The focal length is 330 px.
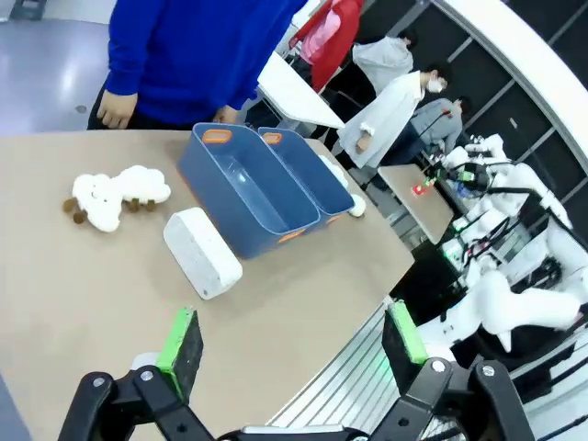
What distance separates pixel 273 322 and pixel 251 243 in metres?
0.144

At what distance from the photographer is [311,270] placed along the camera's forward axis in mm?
726

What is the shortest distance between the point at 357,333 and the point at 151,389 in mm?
909

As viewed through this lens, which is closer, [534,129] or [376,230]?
[376,230]

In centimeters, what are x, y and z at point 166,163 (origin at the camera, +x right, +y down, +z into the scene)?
(-25.4, -12.5, 62.7)

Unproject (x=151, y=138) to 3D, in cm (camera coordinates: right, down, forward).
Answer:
(-29.9, -18.3, 64.1)

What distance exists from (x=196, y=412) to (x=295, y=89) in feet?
5.116

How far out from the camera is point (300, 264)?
71.5 centimetres

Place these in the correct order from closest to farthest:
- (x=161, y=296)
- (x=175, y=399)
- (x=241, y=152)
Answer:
(x=175, y=399)
(x=161, y=296)
(x=241, y=152)

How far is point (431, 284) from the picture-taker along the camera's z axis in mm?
2035

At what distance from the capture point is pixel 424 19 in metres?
3.543

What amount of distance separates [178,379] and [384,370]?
37.08 inches

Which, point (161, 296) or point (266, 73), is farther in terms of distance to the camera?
point (266, 73)

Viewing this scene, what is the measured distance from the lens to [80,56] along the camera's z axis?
1.897 meters

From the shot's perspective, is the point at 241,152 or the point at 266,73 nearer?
the point at 241,152

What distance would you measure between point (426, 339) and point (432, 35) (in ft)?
13.395

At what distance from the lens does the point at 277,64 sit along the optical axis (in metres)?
1.700

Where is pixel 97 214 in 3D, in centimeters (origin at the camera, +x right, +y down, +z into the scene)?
(-28.6, -1.6, 42.9)

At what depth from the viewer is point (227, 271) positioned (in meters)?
0.469

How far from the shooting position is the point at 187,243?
47.8 cm

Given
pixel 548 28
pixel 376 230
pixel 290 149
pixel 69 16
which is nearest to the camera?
pixel 290 149

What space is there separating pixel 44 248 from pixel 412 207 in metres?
2.039

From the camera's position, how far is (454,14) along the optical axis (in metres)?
3.257
